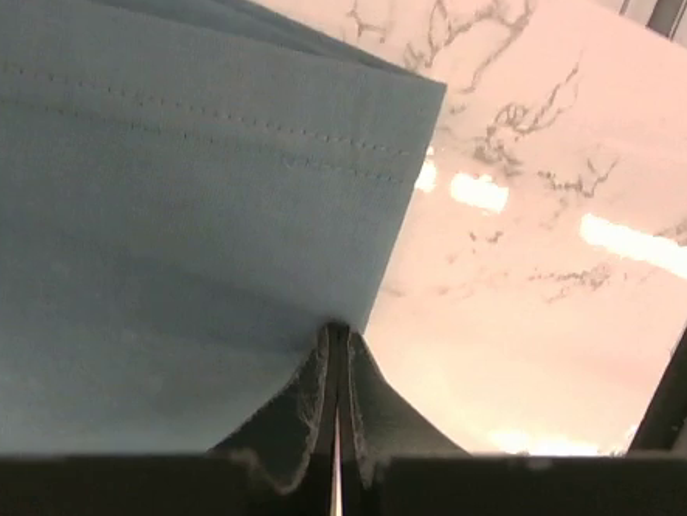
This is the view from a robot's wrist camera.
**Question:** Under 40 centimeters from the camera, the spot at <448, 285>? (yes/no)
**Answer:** yes

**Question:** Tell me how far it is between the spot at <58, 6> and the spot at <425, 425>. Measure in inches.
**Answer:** About 4.1 inches apart.

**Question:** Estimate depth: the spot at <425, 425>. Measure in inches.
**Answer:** 3.5 inches or so.

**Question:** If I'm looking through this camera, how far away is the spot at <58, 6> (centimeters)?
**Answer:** Its depth is about 11.9 centimeters.

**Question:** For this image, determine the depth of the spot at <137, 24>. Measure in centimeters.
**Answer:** The spot at <137, 24> sits about 12.3 centimeters away.

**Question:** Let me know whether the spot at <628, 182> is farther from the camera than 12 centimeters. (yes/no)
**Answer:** yes

